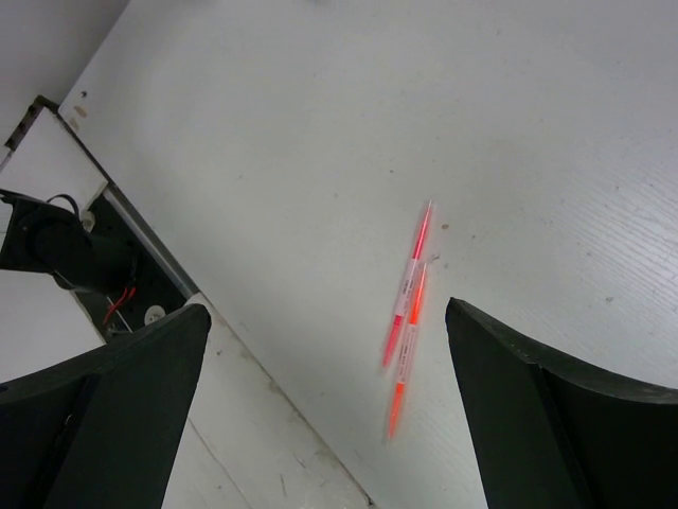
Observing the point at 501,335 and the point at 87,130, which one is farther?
the point at 87,130

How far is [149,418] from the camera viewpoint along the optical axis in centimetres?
10.4

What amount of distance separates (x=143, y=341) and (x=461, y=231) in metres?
0.28

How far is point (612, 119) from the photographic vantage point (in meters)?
0.31

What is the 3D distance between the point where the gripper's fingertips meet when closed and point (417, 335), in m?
0.21

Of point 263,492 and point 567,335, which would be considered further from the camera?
point 263,492

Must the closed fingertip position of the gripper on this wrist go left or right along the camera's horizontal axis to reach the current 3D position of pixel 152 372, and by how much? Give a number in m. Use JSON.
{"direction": "left", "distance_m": 0.043}

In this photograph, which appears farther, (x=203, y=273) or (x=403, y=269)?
(x=203, y=273)

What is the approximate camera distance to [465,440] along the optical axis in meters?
0.32

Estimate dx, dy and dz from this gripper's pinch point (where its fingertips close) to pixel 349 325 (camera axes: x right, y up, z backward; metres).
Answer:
(0.012, -0.039, -0.216)

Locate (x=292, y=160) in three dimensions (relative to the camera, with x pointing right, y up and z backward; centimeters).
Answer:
(-4.7, 9.6, -41.4)

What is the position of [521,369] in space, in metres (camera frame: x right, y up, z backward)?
(0.038, -0.024, -0.088)

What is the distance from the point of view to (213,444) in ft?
1.31

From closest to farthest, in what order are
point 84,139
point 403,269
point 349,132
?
point 403,269 < point 349,132 < point 84,139

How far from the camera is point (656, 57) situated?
0.30 meters

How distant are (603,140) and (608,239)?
0.07 m

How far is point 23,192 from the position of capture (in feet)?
1.89

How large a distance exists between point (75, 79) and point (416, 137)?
1.711 feet

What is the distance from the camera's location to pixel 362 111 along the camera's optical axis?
1.289 feet

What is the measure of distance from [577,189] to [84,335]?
0.53 m

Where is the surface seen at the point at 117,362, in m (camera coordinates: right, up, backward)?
(-0.049, -0.023, -0.091)

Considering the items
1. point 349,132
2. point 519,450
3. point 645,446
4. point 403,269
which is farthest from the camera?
point 349,132

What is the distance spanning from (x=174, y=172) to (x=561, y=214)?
39.6cm

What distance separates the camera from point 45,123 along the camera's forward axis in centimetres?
58.1

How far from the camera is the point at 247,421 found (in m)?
0.39

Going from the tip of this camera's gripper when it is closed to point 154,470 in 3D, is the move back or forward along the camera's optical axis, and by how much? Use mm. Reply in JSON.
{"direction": "back", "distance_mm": 43}

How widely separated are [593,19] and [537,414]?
1.199ft
